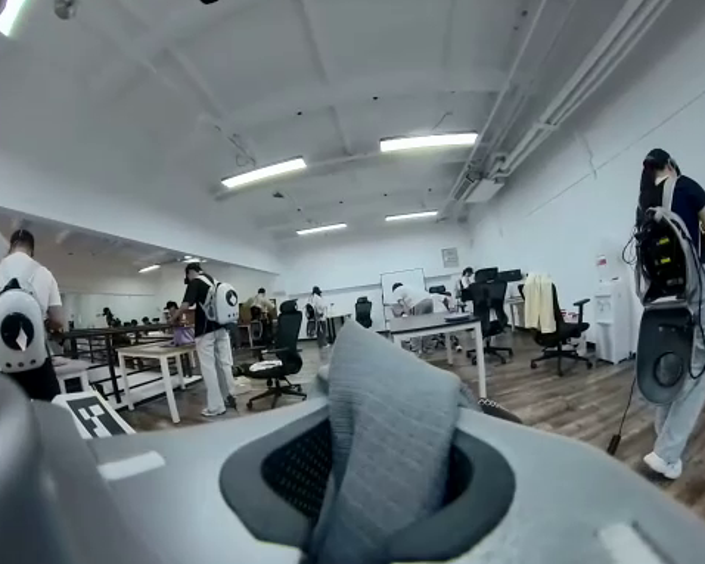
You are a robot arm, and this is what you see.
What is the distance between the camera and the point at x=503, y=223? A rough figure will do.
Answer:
roughly 386cm
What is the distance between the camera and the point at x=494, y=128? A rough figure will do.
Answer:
roughly 271cm
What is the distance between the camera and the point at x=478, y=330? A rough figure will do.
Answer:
roughly 168cm
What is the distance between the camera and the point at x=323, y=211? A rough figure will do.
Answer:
roughly 531cm
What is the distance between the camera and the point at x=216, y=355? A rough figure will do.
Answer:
roughly 215cm
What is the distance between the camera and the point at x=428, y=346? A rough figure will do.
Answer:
roughly 392cm
